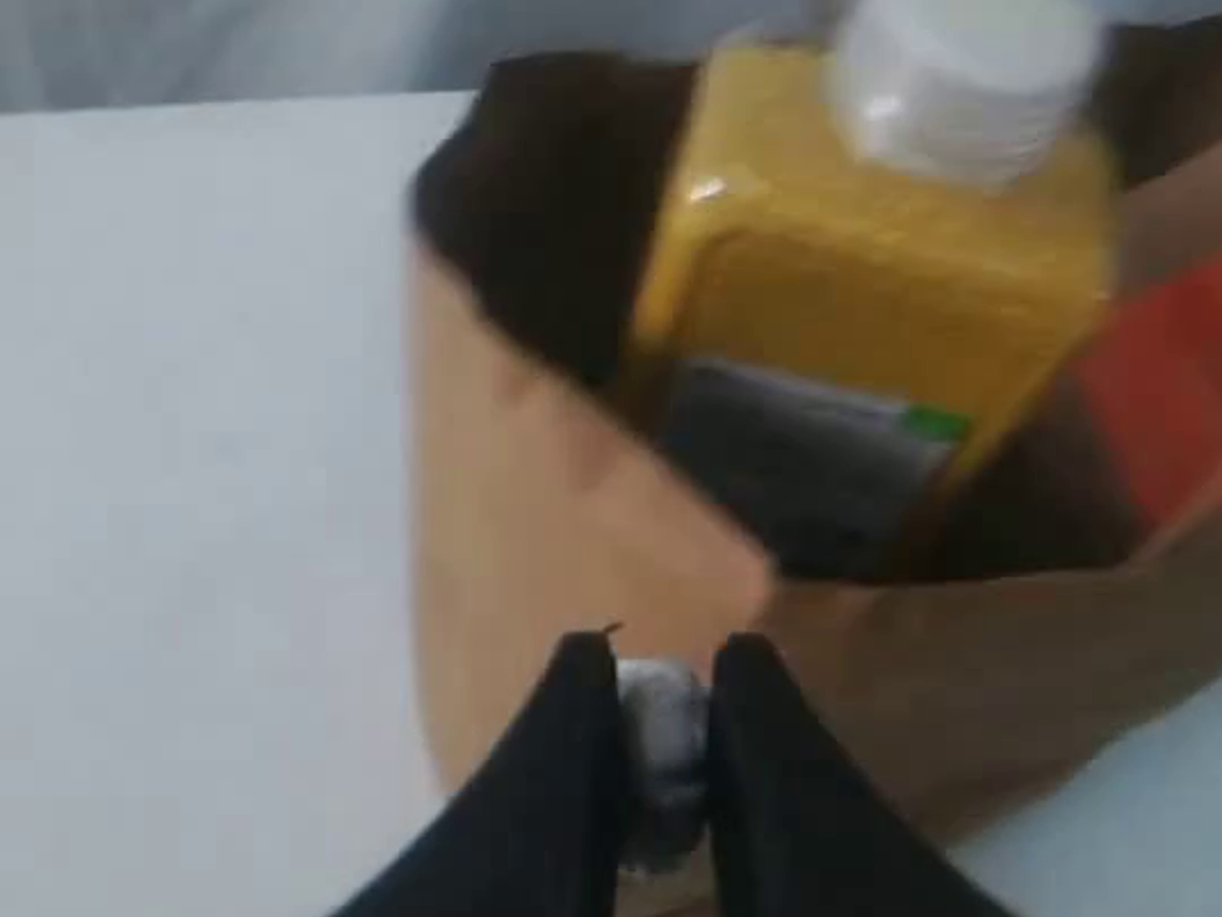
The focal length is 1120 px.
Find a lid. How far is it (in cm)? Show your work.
Pixel: (960, 67)
Opposite edges: (846, 23), (1082, 102)
Apparent size = √((1082 − 846)² + (102 − 23)²) = 249 px
Physical size ≈ 3.9 cm
Distance from the camera = focal length × physical size ÷ apparent size = 1120 × 3.9 ÷ 249 = 17.5 cm
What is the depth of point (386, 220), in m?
0.57
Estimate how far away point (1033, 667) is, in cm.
22.2
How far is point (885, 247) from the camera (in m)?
0.18
